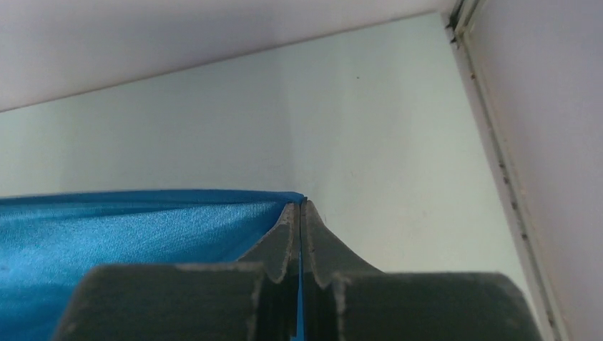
Pixel (481, 149): less than 0.2 metres from camera? Write 1 for yes and 0 for no. 0
What's the as-the-crow-flies distance from pixel (41, 83) to pixel (518, 119)? Reply in plain English. The estimated distance from pixel (518, 119) to pixel (41, 83) is 0.785 metres.
Taking pixel (445, 137) as the reference, how far behind it is pixel (302, 40) in depth? Reply in plain English. With pixel (445, 137) set to zero depth, pixel (302, 40) sits at 0.085 metres.
More than 0.4 metres between the camera and pixel (218, 148)? Write 1 for yes and 0 for no. 1
Next: pixel (41, 83) or pixel (518, 119), which is closer to the camera? Reply in plain English. Of pixel (41, 83) and pixel (518, 119), nearest the camera position is pixel (518, 119).
please estimate depth for pixel (198, 83)
Reply in plain English. The distance between the lens and pixel (198, 83) is 0.545 metres.
